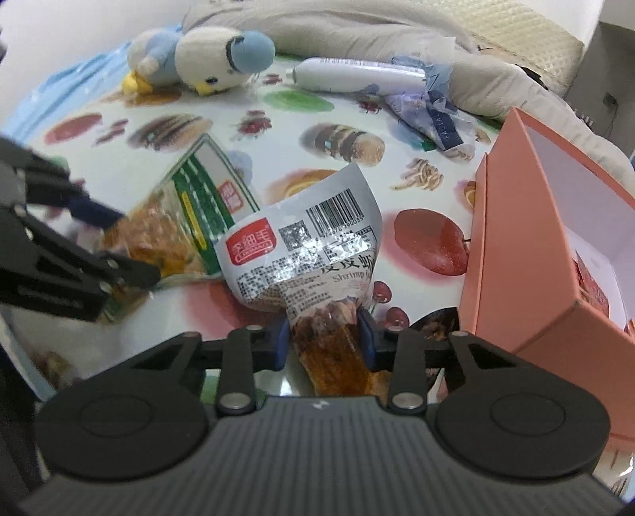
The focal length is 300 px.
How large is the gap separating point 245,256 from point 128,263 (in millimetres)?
76

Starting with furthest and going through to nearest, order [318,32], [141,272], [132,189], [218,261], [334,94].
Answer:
[318,32] → [334,94] → [132,189] → [218,261] → [141,272]

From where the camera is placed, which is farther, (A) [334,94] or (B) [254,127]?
(A) [334,94]

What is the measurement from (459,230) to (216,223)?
0.238 m

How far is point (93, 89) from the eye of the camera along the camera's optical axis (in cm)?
38.7

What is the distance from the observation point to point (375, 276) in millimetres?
228

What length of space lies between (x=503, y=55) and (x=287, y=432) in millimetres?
1970

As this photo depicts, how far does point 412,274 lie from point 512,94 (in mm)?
573

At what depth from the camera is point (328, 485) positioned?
35 mm

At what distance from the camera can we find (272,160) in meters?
0.303

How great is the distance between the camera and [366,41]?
0.521 meters

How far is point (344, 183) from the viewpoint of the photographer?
175mm

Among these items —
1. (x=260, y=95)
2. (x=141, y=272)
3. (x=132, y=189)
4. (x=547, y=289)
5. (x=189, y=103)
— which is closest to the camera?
(x=547, y=289)

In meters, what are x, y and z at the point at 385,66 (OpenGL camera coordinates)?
(0.105, 0.295, -0.413)

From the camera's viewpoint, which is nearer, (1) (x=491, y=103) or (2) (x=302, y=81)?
(2) (x=302, y=81)

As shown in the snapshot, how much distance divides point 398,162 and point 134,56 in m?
0.440

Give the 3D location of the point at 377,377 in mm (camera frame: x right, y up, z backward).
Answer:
(24, -57, -118)

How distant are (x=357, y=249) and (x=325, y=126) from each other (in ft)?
0.857

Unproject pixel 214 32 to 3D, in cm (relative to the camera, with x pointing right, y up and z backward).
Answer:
(-15.5, 30.7, -32.2)

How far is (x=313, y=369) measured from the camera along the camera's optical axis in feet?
0.402

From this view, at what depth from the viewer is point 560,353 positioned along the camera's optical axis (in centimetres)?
9.6

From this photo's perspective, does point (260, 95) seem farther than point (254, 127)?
Yes

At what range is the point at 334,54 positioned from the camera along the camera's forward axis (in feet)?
1.796
